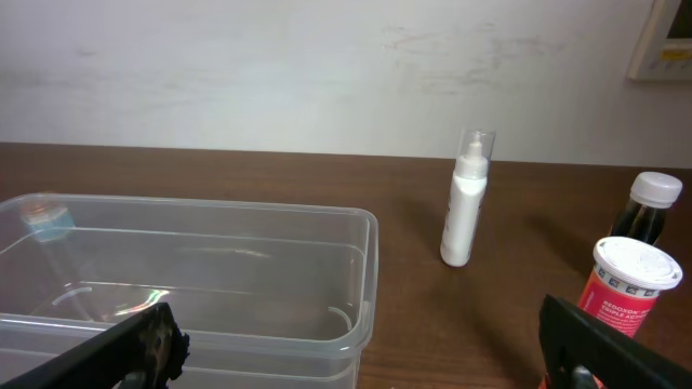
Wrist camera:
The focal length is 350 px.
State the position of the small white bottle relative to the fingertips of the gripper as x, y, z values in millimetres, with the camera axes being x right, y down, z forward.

(116, -47, 225)

